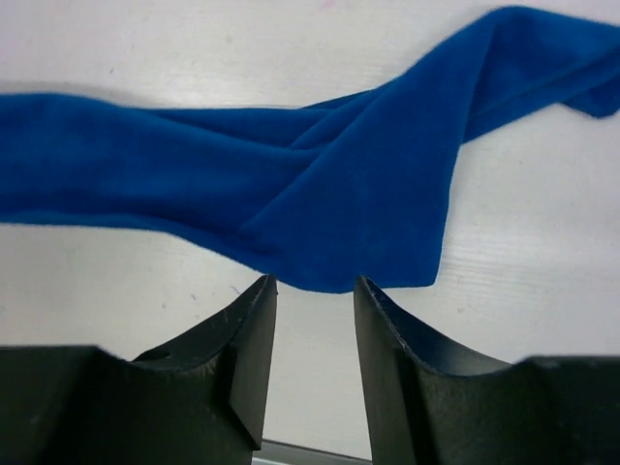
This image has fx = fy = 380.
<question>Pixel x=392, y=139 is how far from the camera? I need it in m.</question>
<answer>0.242 metres.</answer>
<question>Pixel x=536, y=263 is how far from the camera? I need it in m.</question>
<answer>0.267 metres.</answer>
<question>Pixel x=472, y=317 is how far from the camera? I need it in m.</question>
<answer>0.283 metres.</answer>
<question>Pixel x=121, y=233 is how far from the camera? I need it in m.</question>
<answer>0.327 metres.</answer>
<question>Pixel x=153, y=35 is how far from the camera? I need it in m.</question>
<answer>0.285 metres.</answer>
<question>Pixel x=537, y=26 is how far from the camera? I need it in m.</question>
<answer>0.222 metres.</answer>
